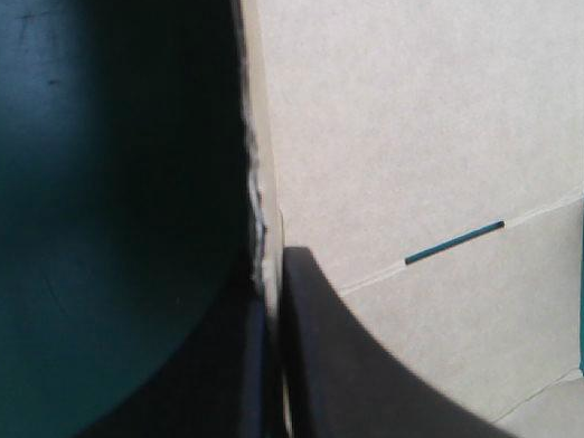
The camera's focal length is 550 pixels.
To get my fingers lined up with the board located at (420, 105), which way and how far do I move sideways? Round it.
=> right by 2 inches
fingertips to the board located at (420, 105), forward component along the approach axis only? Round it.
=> 4 inches
